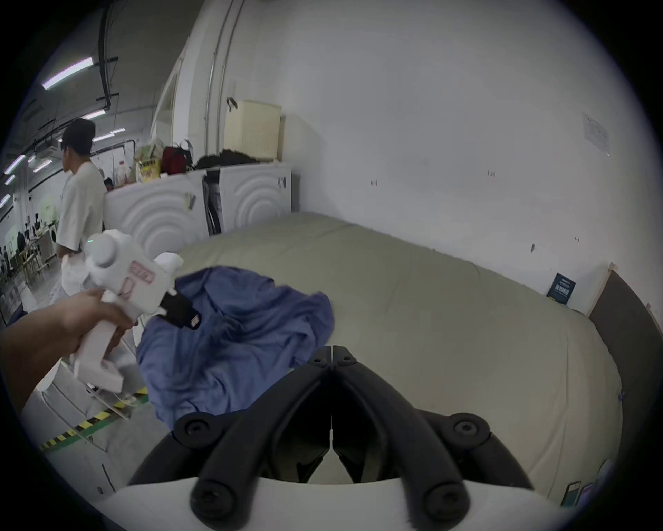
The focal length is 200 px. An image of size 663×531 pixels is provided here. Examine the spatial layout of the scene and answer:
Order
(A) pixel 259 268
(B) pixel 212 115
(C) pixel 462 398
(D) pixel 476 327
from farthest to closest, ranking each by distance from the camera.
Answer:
(B) pixel 212 115, (A) pixel 259 268, (D) pixel 476 327, (C) pixel 462 398

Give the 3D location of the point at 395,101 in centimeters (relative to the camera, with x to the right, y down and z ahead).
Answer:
(35.7, -91.6, 80.8)

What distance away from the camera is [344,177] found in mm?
1199

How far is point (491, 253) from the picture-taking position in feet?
2.633

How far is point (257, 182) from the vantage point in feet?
3.584

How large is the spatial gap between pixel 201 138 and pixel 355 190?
1.504m

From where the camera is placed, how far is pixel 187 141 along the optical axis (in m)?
0.943

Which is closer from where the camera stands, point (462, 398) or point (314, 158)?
point (462, 398)

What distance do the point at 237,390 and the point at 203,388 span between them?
6.8cm

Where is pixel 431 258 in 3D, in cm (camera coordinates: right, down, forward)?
(45.3, -3.4, 82.1)

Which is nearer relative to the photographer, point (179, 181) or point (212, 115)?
point (179, 181)

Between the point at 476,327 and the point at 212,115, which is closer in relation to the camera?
the point at 476,327

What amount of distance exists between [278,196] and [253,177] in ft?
0.824

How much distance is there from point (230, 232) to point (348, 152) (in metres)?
0.855

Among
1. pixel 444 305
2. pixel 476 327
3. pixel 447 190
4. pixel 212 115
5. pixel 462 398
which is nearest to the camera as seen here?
pixel 462 398

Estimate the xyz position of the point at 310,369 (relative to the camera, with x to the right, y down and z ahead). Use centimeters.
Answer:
(-1.0, 4.9, 8.3)

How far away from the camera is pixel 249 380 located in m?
0.295

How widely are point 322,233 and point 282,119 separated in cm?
117.4

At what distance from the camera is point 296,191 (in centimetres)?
149.8

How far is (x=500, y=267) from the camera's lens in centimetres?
78.7

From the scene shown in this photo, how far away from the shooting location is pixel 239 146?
1085 mm

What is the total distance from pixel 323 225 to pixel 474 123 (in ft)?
3.262

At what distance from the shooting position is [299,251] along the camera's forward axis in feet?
2.498
